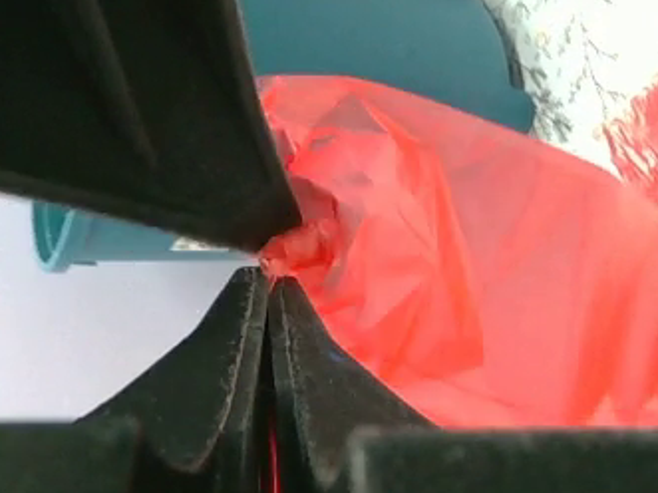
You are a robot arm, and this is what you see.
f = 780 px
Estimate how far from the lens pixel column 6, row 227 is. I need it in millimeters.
585
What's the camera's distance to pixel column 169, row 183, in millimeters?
135
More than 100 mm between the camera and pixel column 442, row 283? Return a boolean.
true
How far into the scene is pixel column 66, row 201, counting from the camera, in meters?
0.122
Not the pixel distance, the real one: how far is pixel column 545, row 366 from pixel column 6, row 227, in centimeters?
49.7
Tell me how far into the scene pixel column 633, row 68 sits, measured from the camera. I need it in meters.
0.425
